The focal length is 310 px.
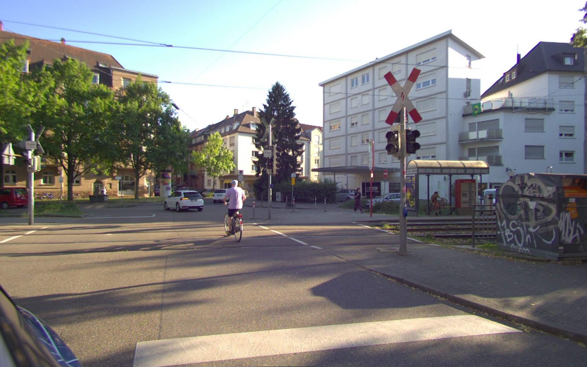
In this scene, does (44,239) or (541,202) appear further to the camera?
(44,239)

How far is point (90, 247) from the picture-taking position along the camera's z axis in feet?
25.5

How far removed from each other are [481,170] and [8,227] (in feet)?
70.2

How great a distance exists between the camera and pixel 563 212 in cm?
606

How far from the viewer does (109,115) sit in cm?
3306

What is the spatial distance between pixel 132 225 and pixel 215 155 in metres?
48.1

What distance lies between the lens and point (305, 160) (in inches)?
2731

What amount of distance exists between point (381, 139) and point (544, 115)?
17878 millimetres

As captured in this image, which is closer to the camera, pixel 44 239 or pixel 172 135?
pixel 44 239

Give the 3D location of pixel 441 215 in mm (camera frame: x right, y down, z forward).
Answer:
(7940, 1691, 15932)

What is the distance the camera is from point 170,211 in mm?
21211

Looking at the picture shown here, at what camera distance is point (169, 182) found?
4239cm

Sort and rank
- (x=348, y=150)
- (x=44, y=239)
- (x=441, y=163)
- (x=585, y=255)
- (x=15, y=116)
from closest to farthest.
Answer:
1. (x=585, y=255)
2. (x=44, y=239)
3. (x=441, y=163)
4. (x=15, y=116)
5. (x=348, y=150)

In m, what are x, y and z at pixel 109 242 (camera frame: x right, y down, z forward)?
(-4.90, 1.61, 8.35)

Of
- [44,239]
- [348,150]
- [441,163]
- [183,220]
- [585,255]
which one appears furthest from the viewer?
[348,150]

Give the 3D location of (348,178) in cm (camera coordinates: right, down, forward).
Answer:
(931, -61, 4731)

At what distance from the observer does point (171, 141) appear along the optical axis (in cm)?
3675

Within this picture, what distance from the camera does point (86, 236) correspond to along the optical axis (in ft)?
30.9

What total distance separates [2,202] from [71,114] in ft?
34.8

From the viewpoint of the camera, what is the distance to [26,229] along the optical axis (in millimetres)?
11091

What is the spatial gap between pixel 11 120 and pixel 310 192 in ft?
79.8

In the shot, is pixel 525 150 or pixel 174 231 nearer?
pixel 174 231

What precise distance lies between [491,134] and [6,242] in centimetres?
4096
